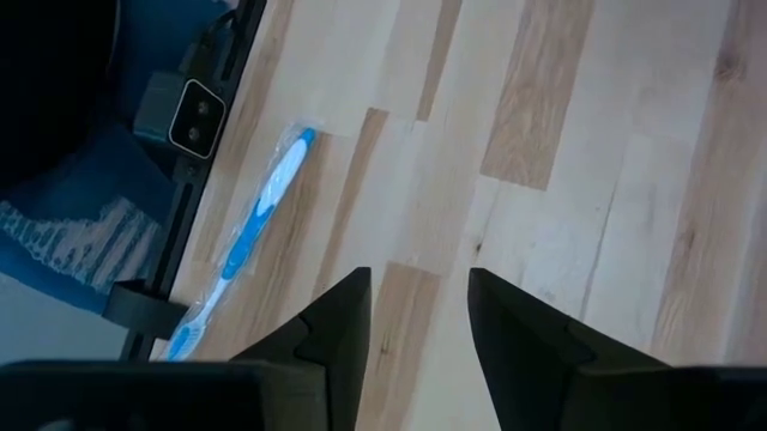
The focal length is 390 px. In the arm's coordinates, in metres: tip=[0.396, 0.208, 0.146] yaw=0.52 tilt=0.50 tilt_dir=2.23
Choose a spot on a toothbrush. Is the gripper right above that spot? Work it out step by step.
Toothbrush: pixel (187, 335)
Where the gripper would land: (417, 276)
Gap right in the picture ~ -0.155 m
Gap up in the picture ~ -0.041 m
Picture right, in the arm's axes = (cos(yaw), sin(yaw)) = (cos(0.52), sin(0.52)) = (0.868, 0.497)
Picture up, in the arm's axes = (-sin(yaw), cos(yaw)) = (-0.497, 0.868)
Move = gap right * picture right + gap up * picture up = -0.155 * (0.868, 0.497) + (-0.041) * (-0.497, 0.868) = (-0.114, -0.113) m
Goal = tip + move = (0.396, 0.208) + (-0.114, -0.113) = (0.282, 0.095) m
Length of the move = sqrt((-0.114)**2 + (-0.113)**2) = 0.161 m
Lined up (within 0.02 m)? 0.161 >= 0.02, so no
